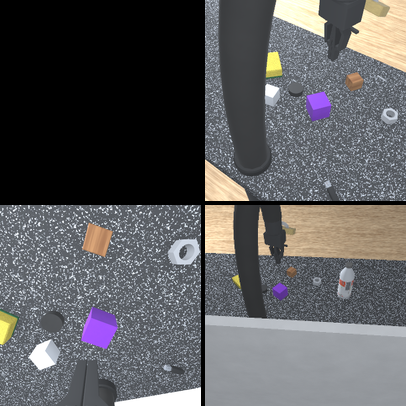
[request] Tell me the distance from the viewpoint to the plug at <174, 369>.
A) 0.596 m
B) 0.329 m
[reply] B
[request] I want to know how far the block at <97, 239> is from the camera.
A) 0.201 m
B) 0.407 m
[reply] A
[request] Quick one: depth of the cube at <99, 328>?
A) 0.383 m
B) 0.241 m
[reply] B
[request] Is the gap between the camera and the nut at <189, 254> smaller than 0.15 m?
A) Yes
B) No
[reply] B
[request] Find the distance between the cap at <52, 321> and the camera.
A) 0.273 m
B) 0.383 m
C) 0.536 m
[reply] A
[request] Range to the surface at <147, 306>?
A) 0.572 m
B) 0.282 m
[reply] B
